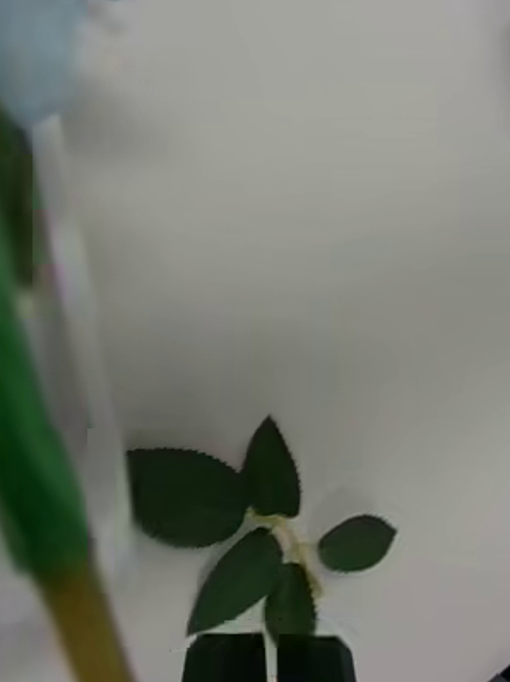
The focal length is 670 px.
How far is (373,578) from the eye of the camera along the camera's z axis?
1.241ft

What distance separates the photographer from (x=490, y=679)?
1.381 ft

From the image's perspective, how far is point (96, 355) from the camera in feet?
0.887

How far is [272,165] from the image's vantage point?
35.8cm

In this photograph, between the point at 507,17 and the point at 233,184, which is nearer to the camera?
the point at 233,184

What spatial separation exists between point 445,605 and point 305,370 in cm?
17.4

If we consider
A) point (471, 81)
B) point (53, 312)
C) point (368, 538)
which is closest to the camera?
point (53, 312)

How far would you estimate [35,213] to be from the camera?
0.257 metres

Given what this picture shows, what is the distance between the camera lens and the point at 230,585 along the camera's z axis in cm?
32.7

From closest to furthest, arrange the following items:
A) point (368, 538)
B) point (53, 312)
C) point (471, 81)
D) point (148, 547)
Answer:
1. point (53, 312)
2. point (148, 547)
3. point (368, 538)
4. point (471, 81)

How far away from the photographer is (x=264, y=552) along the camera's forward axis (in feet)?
1.109

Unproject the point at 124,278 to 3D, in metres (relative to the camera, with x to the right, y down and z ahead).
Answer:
(-0.060, -0.029, 0.311)

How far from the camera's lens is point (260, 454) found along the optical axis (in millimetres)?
342

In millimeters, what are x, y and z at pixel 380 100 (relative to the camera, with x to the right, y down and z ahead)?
(77, -147, 402)

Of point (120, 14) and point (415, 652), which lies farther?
point (415, 652)

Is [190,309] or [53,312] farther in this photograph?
[190,309]

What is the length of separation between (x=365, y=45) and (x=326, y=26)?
30mm

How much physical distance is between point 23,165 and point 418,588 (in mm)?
314

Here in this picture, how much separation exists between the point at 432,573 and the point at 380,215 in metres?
0.216

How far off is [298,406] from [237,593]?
9.7 cm

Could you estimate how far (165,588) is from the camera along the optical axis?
314 mm

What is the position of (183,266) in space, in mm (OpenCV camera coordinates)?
(-34, -36, 328)
